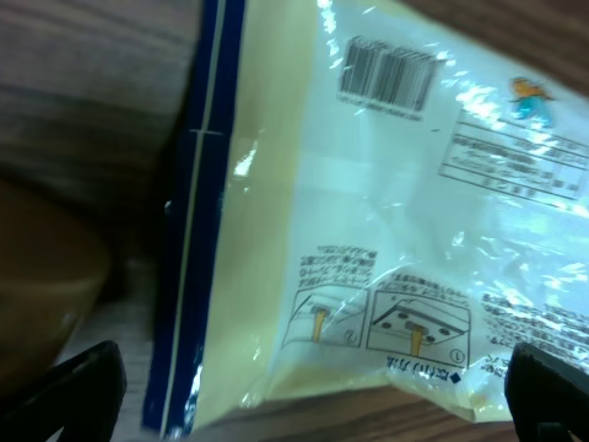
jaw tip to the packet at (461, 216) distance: 3.4in.
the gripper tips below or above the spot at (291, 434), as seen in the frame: Above.
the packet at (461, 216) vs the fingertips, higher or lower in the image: Higher.
